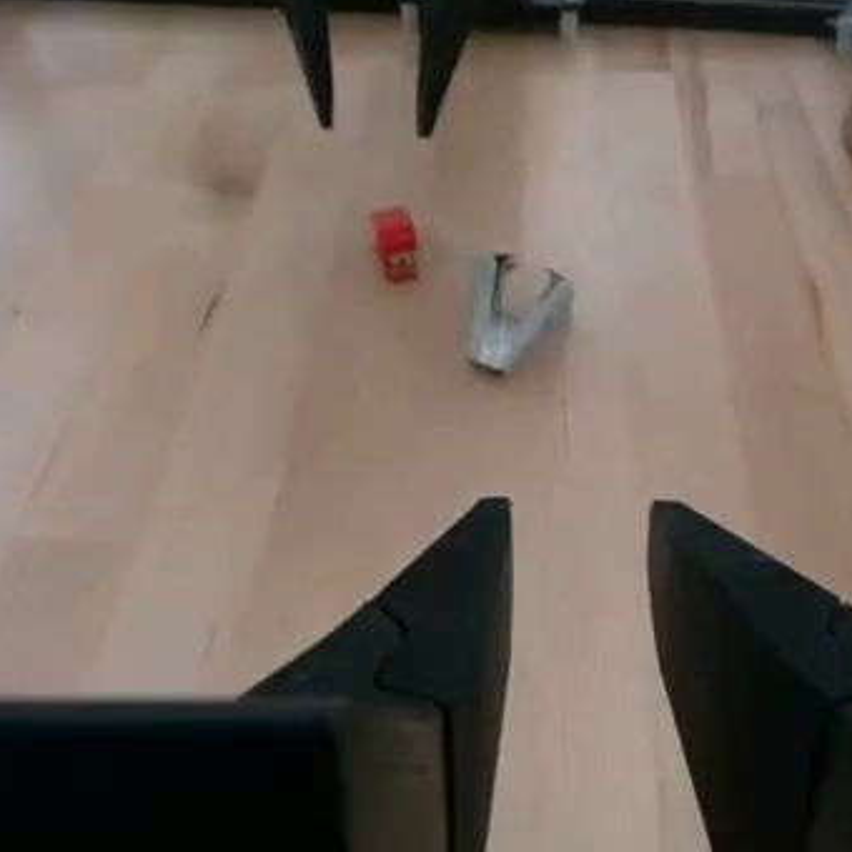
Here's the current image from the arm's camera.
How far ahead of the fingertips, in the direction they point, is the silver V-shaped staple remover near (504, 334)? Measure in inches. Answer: Roughly 9.9 in.
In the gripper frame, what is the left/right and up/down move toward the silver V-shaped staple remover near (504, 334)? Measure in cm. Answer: Left 1.3 cm / down 4.4 cm.
